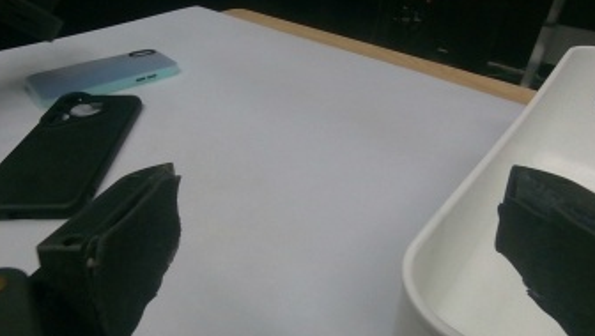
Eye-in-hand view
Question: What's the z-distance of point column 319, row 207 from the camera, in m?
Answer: 0.269 m.

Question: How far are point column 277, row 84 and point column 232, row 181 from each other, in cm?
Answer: 17.3 cm.

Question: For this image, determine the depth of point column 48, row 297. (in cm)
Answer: 6.4 cm.

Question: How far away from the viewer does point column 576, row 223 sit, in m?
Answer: 0.068 m.

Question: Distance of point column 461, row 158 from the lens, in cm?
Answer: 32.0 cm.

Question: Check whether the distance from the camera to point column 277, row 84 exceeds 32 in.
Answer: No.

